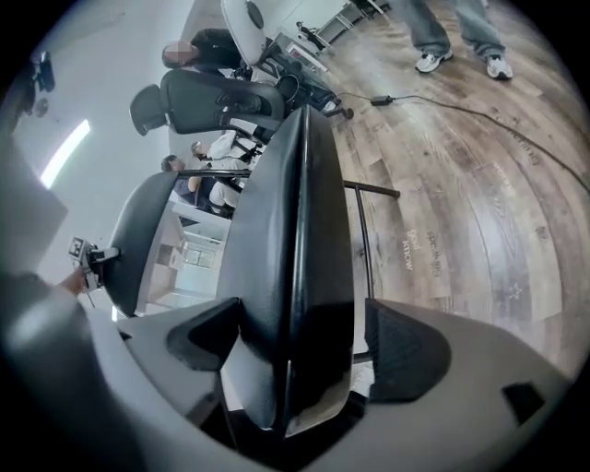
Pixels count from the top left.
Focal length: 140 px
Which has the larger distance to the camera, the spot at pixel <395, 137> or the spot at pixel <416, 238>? The spot at pixel <395, 137>.
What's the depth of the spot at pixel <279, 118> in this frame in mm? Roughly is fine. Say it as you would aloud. Six hundred thirty-three millimetres.
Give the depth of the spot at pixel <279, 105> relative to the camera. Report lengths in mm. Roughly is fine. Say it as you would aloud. Five hundred sixty-four millimetres.
